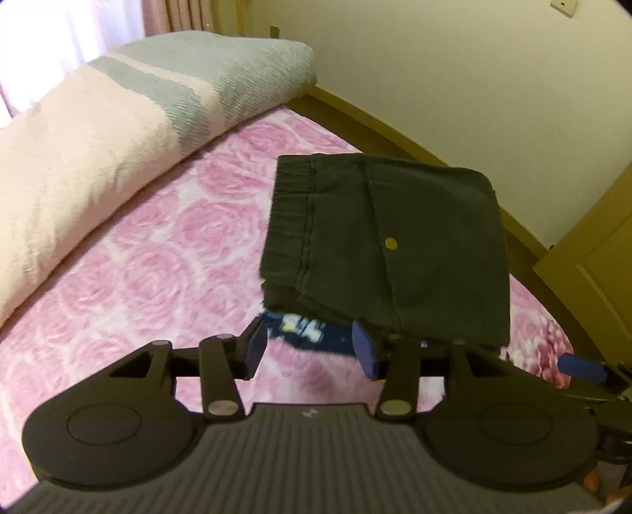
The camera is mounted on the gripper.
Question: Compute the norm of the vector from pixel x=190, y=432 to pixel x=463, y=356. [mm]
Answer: 79

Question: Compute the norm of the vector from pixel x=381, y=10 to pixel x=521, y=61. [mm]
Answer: 579

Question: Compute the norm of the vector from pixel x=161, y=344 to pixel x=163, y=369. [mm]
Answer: 17

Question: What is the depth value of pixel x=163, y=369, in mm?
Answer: 75

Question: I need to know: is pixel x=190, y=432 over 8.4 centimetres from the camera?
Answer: nope

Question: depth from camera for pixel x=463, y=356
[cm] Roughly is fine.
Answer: 8

